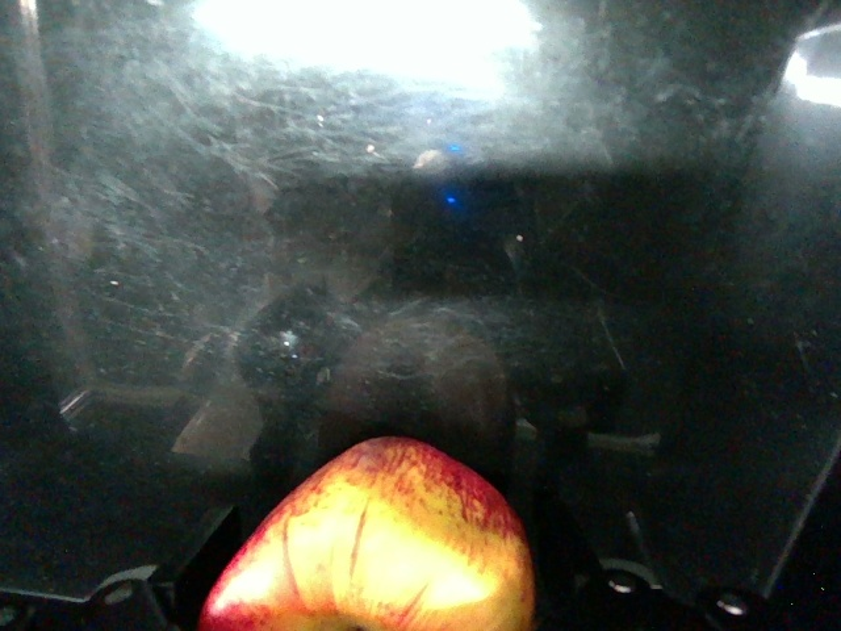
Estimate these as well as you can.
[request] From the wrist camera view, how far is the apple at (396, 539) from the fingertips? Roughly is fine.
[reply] 6 centimetres
